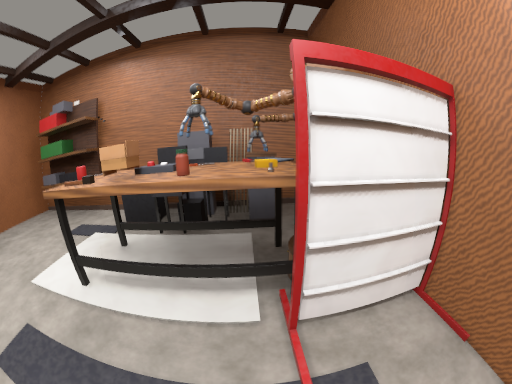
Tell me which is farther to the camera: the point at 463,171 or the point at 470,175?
the point at 463,171

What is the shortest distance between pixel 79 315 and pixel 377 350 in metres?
1.892

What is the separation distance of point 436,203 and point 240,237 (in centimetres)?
185.9

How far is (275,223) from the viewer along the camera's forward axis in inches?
76.02

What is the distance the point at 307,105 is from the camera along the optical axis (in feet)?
2.206

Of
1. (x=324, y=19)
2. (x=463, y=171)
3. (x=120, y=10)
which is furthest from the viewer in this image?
(x=324, y=19)

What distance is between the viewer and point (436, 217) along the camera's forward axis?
34.61 inches

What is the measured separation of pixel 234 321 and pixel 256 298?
24.9 centimetres

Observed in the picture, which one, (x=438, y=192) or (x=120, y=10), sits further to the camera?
(x=120, y=10)

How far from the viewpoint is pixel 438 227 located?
0.922 metres

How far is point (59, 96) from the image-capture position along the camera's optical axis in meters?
2.647

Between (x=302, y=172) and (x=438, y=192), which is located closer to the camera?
(x=302, y=172)

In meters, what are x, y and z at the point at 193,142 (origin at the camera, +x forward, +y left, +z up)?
(2.744, 0.892, 0.707)

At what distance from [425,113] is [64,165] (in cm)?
536.2

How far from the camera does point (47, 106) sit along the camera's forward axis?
104.05 inches

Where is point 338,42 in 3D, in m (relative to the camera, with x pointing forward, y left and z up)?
(1.907, -1.033, 1.871)

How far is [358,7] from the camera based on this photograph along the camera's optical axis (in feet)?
4.208

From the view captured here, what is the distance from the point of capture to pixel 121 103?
9.498 ft

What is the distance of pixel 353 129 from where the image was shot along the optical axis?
0.739 m

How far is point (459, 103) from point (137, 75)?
4252 mm

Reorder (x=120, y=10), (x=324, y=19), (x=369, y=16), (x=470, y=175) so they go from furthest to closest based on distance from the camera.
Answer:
1. (x=324, y=19)
2. (x=120, y=10)
3. (x=369, y=16)
4. (x=470, y=175)

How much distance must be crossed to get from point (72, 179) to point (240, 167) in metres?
3.550

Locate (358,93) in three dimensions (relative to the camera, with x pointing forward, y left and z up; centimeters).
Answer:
(70.5, -42.9, 41.2)
